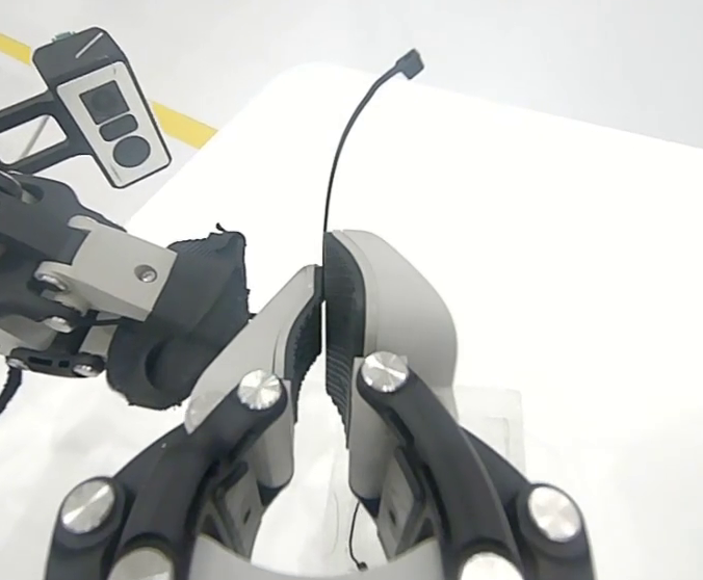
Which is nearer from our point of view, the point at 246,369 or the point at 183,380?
the point at 246,369

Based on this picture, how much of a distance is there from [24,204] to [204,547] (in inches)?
4.28

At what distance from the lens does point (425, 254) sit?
0.346m

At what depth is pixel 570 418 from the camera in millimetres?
272

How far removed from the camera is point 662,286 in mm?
299

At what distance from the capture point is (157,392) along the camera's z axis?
14.6cm

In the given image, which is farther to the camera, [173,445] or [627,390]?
[627,390]

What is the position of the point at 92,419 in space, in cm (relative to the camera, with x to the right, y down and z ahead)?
(-19.0, 9.3, 33.0)

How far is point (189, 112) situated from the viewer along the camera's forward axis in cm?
169.8

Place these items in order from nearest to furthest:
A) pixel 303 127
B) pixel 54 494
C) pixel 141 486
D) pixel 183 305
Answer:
pixel 141 486, pixel 183 305, pixel 54 494, pixel 303 127

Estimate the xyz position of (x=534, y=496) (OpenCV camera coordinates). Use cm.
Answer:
(2.8, 3.1, 7.5)

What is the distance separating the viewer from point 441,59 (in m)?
1.536

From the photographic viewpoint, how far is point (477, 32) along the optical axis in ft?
5.110

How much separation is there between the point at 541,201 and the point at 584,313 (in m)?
0.094

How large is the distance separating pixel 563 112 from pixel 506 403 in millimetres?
1279

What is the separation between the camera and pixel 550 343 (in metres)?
0.295

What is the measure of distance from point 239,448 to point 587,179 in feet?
1.146

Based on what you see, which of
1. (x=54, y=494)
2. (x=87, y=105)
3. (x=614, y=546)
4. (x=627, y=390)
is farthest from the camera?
(x=54, y=494)

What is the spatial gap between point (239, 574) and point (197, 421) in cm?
2.7

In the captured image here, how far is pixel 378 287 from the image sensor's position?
10.6 cm

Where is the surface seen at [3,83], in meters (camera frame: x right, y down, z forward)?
(-1.759, -1.045, 2.146)

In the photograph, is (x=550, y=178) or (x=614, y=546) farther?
(x=550, y=178)

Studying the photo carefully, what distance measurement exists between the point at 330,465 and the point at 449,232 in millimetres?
184
